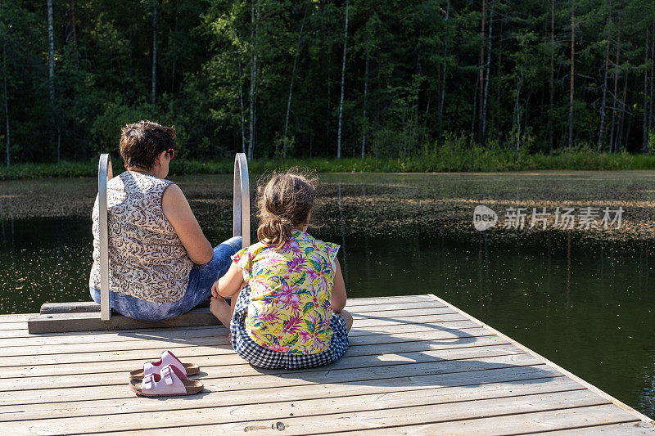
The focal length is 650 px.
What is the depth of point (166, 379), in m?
2.225
